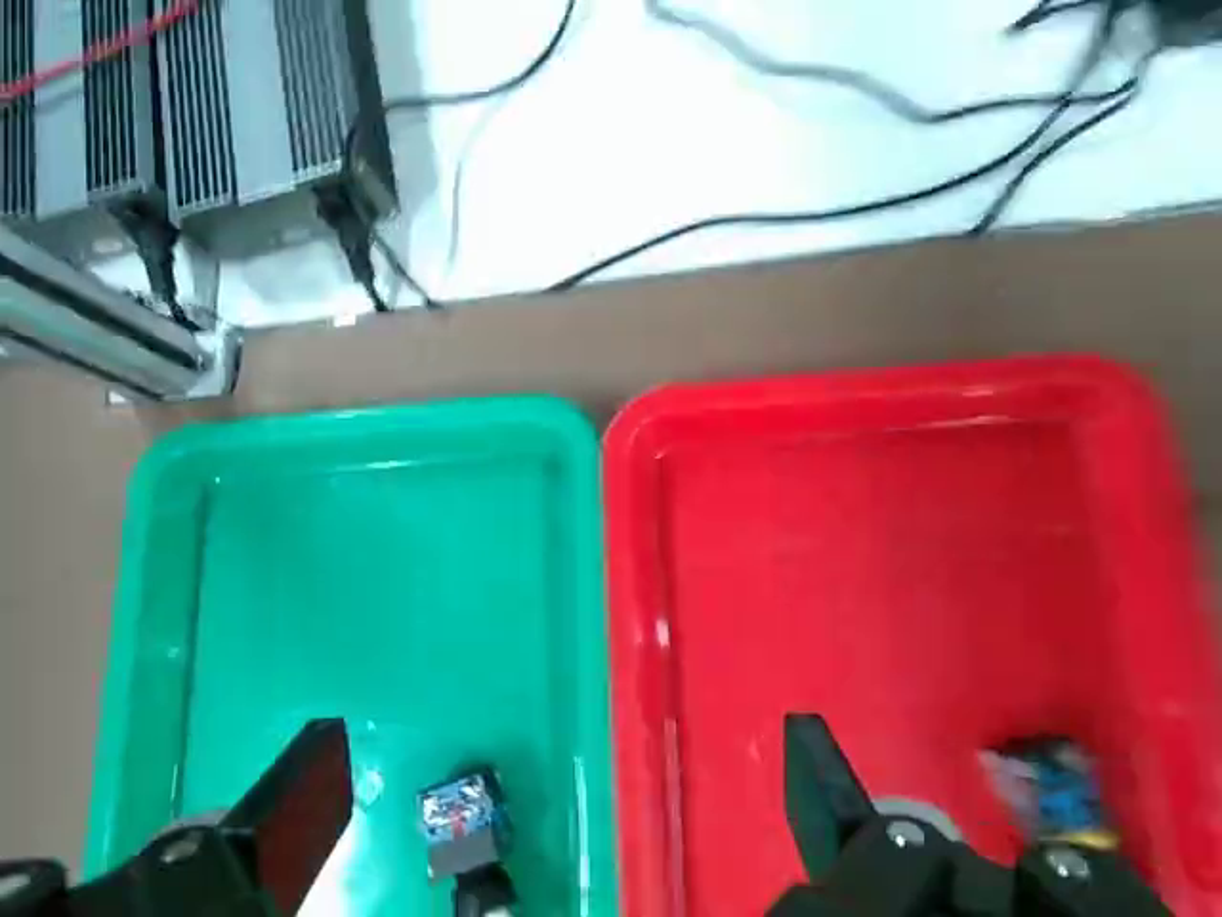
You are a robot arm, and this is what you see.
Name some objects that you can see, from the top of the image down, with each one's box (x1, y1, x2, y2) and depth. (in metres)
1. gray metal power supply: [158, 0, 397, 225]; 0.423 m
2. gray metal power supply: [0, 0, 176, 287]; 0.429 m
3. red plastic tray: [605, 357, 1222, 917]; 0.362 m
4. green plastic tray: [86, 397, 617, 917]; 0.396 m
5. small toy figure: [981, 737, 1119, 850]; 0.304 m

